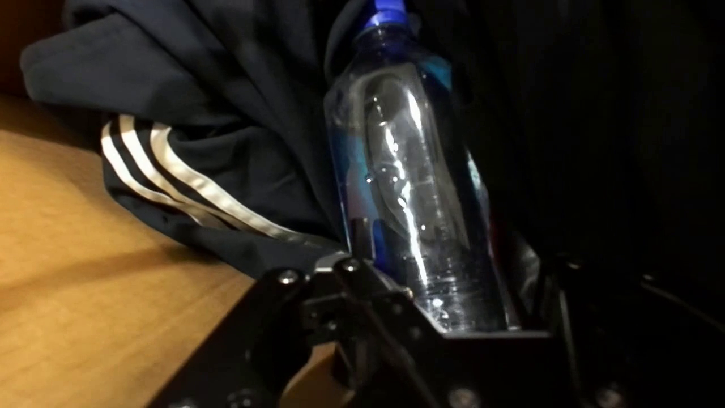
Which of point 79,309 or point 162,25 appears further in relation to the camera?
point 162,25

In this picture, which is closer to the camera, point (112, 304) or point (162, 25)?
point (112, 304)

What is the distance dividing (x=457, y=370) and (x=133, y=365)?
3.61 inches

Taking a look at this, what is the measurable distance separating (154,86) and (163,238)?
0.072 meters

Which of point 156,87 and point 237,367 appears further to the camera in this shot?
point 156,87

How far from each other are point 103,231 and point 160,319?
0.196ft

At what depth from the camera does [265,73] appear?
0.526ft

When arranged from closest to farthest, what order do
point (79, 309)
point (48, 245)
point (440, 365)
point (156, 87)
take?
point (440, 365)
point (79, 309)
point (48, 245)
point (156, 87)

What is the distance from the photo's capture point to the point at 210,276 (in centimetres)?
18.9

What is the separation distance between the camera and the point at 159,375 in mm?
117

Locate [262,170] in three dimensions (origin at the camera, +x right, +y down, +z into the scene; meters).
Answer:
(-0.043, -0.015, 0.175)

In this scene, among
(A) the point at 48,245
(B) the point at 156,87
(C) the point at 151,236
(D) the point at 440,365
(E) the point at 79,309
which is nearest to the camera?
(D) the point at 440,365

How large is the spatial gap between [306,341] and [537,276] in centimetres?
7.5

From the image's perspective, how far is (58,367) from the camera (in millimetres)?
101

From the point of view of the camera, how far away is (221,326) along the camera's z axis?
3.84 inches

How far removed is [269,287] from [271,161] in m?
0.075

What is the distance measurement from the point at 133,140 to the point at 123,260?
0.051 meters

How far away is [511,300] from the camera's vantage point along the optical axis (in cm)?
13.9

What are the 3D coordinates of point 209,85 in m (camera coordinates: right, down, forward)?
(-0.061, -0.047, 0.164)

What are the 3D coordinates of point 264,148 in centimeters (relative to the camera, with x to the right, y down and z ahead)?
(-4.2, -2.3, 17.3)

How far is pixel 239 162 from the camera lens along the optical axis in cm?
17.1

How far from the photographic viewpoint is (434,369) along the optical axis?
7.6 cm

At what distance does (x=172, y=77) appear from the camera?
16.5 centimetres
